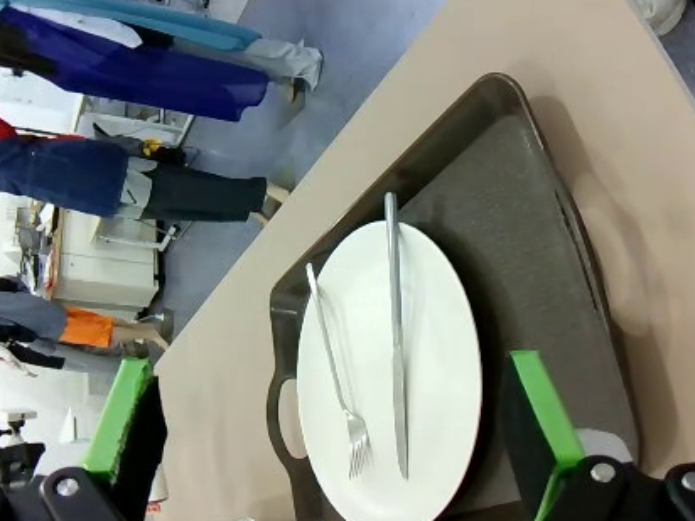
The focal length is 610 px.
The camera's distance to pixel (179,476) comes out to 0.99 metres.
The camera's distance to pixel (495,245) comes out to 0.41 metres.
The camera's distance to pixel (112,483) comes out to 0.10 metres.
The camera's distance to pixel (235,164) comes out to 3.37 metres.
The camera's distance to pixel (225,198) comes out to 2.67 metres.
